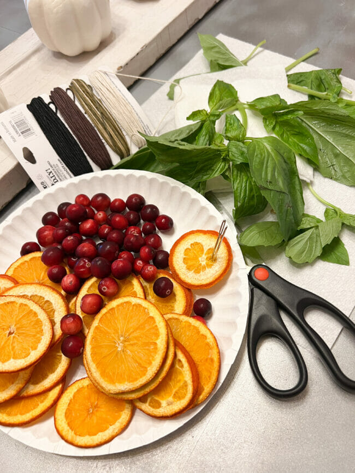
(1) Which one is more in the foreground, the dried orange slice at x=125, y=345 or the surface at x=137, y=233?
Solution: dried orange slice at x=125, y=345
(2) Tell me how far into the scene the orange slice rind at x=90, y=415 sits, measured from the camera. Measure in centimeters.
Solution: 40.6
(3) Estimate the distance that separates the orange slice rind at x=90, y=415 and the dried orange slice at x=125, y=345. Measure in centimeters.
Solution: 6.2
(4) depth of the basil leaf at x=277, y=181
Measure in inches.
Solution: 17.8
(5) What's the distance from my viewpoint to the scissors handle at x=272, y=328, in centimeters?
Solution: 44.1
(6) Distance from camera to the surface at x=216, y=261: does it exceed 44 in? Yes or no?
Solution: no
